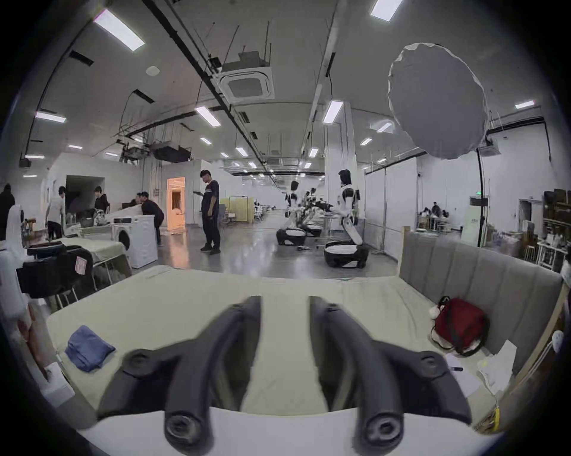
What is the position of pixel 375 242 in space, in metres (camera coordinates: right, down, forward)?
(2.040, 0.334, 3.492)

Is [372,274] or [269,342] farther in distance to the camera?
[372,274]

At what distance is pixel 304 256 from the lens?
3.244 meters

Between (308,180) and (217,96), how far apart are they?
232.55 inches

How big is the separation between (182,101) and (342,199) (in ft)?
20.709

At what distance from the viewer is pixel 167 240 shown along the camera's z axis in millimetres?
4378

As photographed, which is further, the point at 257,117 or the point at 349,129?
the point at 257,117

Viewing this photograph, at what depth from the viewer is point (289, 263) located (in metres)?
2.907

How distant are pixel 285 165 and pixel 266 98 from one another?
5795 mm

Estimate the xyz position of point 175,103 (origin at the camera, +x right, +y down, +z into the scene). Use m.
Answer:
(-3.989, -4.540, 4.130)

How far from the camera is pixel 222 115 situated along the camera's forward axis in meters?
5.874

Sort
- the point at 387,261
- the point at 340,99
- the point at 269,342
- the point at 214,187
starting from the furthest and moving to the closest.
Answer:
the point at 340,99, the point at 214,187, the point at 387,261, the point at 269,342

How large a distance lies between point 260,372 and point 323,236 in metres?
4.834

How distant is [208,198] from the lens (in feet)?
10.158

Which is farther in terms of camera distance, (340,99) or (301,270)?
(340,99)

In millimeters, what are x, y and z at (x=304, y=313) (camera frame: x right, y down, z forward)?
(89, 404, 731)

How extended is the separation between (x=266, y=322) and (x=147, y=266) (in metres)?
2.790

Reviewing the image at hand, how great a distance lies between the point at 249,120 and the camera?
6.784m

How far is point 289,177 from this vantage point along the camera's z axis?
829.4 centimetres

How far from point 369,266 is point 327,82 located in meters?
5.643

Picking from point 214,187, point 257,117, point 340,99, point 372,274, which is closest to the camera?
point 372,274

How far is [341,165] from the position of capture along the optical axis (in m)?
5.743

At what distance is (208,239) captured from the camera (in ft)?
10.938
